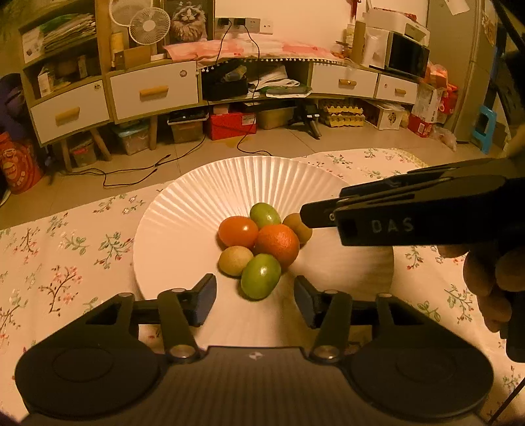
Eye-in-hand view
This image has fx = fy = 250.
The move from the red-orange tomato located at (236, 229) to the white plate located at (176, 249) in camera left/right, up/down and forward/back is 4.9 centimeters left, 1.6 centimeters down and 1.1 centimeters back.
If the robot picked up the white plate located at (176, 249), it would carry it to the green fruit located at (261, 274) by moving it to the right in the frame.
